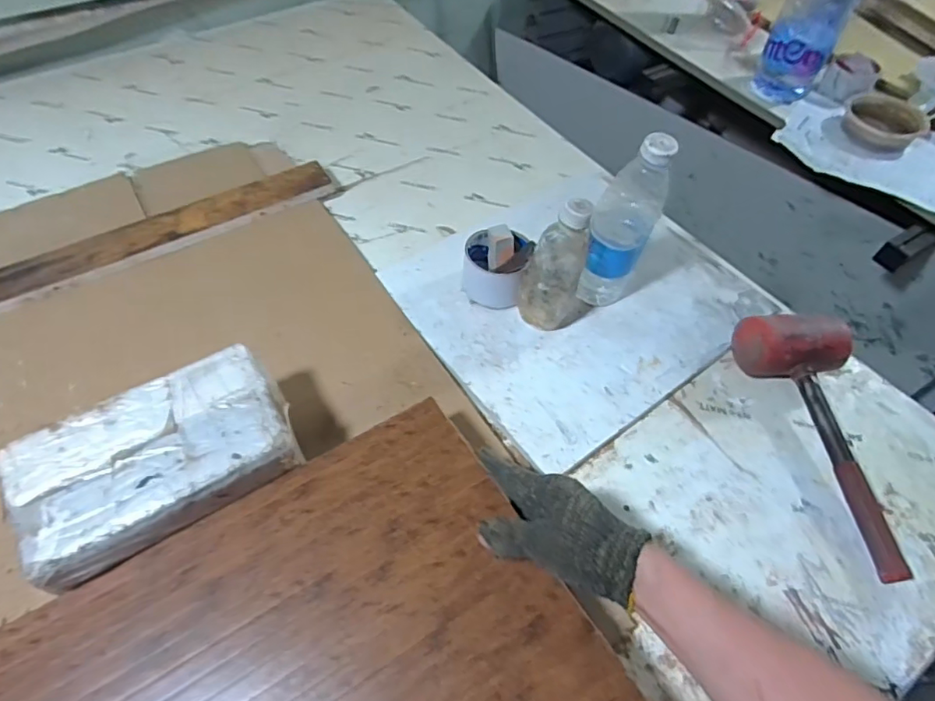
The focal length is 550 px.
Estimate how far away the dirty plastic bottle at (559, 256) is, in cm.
59.0
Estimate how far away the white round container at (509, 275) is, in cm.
66.1
